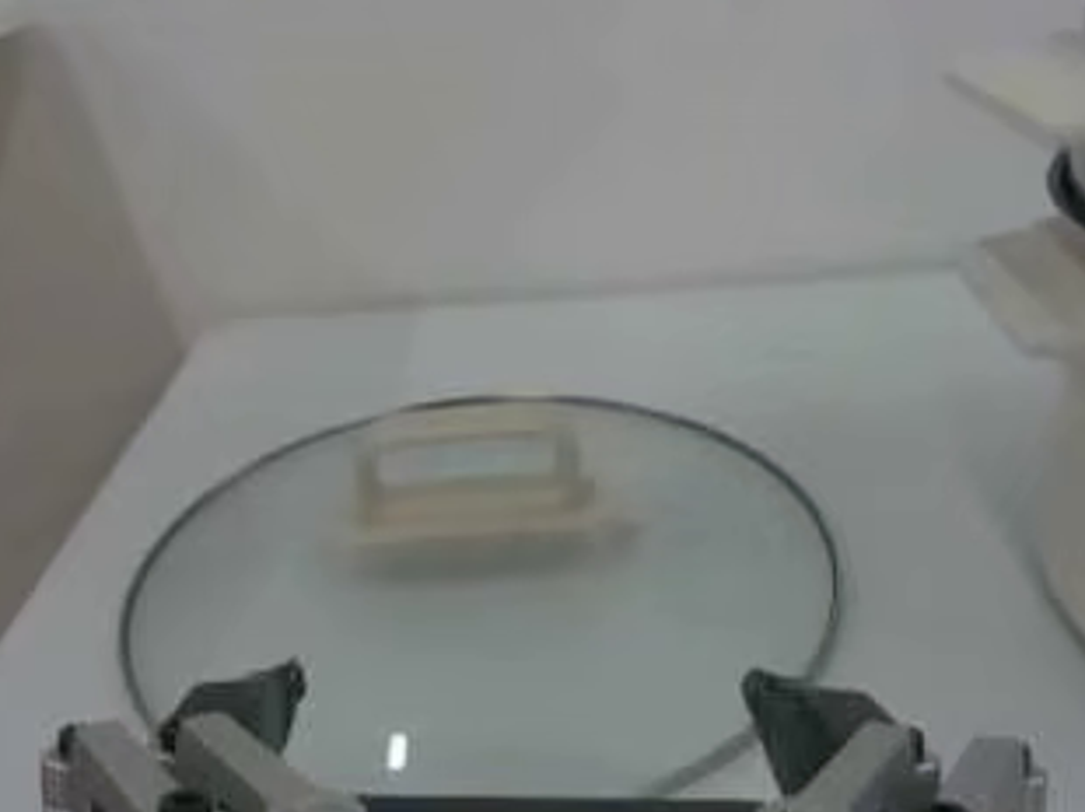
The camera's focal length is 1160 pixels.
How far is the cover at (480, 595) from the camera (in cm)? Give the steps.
True size ~ 27.9 cm
Endpoints: (127, 595), (834, 595)
Size in the image = 834 - 127 = 707 px
Distance = focal length * true size / size in the image = 1160 * 27.9 / 707 = 45.8 cm
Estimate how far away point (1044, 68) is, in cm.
31.3
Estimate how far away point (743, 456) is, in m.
0.516
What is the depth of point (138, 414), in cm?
77.5
